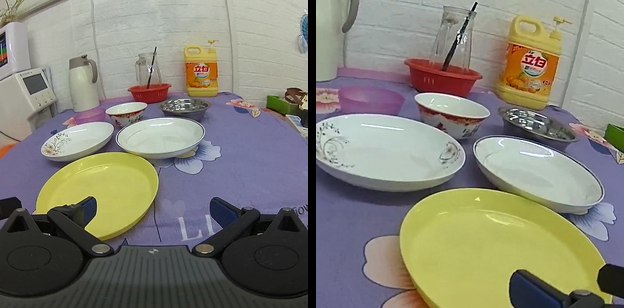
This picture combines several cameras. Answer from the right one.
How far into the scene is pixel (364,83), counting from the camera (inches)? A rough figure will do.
28 inches.
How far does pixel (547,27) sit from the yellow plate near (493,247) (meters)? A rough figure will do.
0.71 meters.
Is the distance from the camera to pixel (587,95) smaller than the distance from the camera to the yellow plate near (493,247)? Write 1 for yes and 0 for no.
0
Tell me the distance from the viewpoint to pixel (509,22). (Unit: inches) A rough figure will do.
34 inches.
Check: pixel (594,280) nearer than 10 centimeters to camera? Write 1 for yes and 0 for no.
0
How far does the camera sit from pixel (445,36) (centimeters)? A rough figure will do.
68 centimeters.
